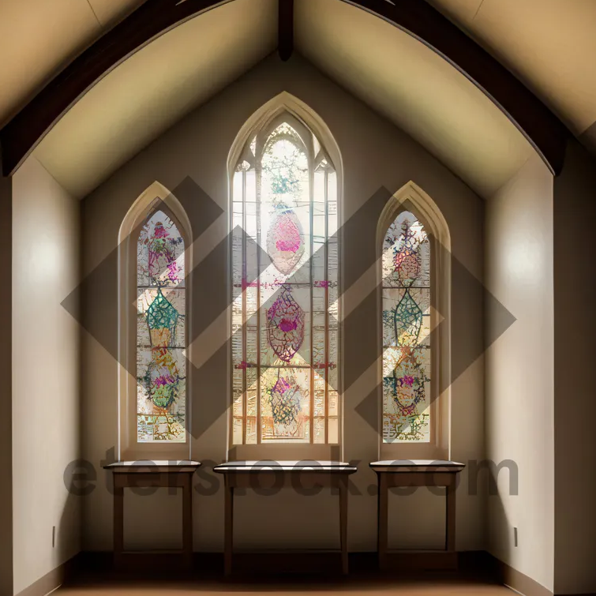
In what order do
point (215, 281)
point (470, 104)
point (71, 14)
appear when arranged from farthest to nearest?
point (215, 281)
point (470, 104)
point (71, 14)

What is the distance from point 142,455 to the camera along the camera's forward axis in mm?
6703

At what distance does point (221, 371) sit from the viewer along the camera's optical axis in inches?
262

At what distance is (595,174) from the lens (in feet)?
17.7

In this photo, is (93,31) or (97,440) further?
(97,440)

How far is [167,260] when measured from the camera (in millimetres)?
6822

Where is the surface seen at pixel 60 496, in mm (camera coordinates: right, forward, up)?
(-1622, 6067, -1358)

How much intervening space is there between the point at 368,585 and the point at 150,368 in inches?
88.8

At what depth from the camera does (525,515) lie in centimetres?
575

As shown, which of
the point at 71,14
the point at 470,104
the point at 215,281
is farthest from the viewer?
the point at 215,281

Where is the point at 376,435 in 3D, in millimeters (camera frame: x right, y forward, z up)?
(581, 6658, -1023)

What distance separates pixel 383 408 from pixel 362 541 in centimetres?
99

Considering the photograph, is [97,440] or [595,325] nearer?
[595,325]

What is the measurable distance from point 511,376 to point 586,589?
1497 mm

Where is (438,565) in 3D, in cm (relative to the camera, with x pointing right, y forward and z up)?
(102, 649, -195)

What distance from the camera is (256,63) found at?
22.6 feet

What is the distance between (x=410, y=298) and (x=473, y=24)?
7.66 ft

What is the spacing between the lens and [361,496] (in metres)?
6.57

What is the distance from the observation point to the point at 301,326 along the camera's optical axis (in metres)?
6.83

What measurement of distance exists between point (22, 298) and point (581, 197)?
11.1 ft

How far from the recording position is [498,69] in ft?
17.1

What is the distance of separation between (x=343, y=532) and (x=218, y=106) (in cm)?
329
